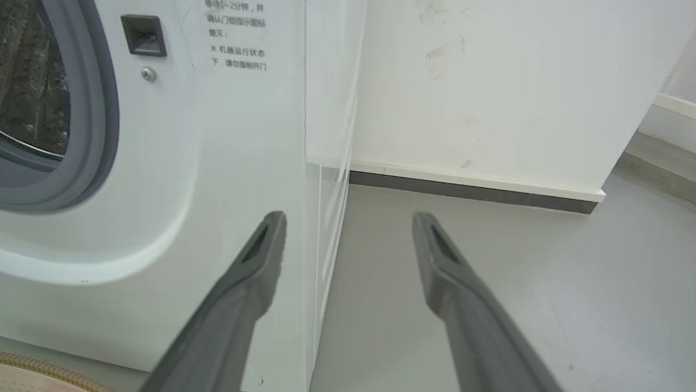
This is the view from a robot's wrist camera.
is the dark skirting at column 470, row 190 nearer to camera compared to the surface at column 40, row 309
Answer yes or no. No
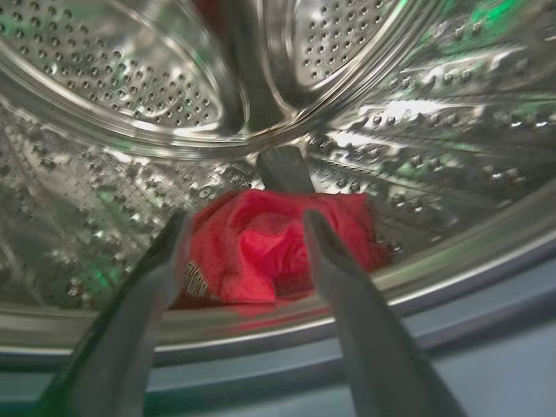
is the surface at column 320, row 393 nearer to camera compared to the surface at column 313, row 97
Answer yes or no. Yes
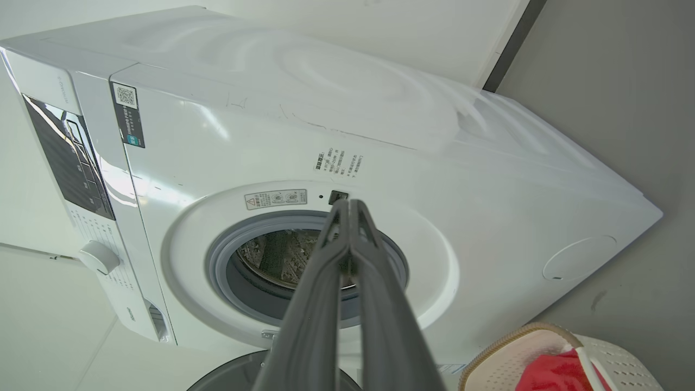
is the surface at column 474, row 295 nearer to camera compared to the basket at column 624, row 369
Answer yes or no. No
